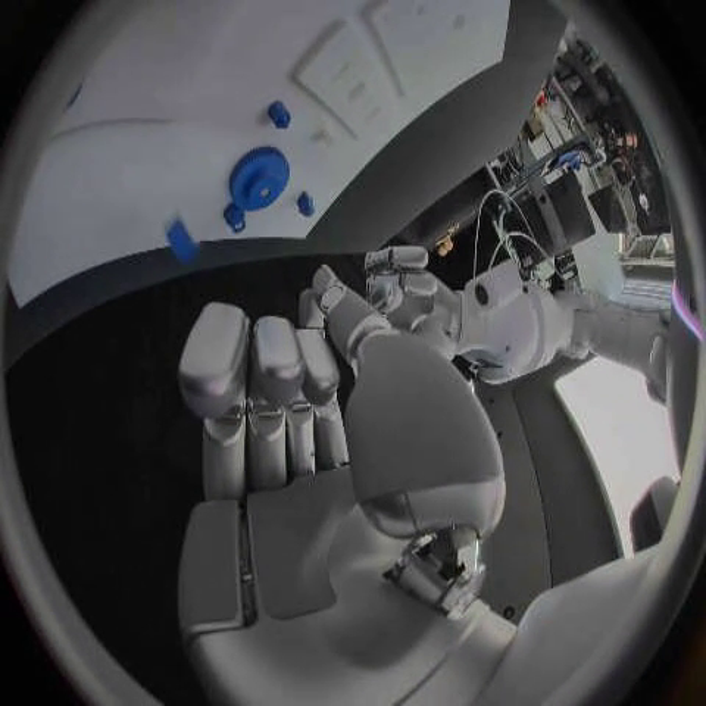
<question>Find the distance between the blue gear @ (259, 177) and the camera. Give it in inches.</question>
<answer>It's 5.5 in away.</answer>
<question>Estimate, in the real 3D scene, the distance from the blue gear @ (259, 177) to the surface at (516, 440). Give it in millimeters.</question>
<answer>Estimated: 2160 mm.</answer>
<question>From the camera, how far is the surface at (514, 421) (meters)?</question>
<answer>Maybe 1.514 m.</answer>
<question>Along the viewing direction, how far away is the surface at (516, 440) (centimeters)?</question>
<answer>About 135.1 cm.</answer>
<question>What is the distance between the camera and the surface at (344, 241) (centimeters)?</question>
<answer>45.9 cm.</answer>
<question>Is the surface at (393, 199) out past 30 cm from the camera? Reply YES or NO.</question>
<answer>YES</answer>
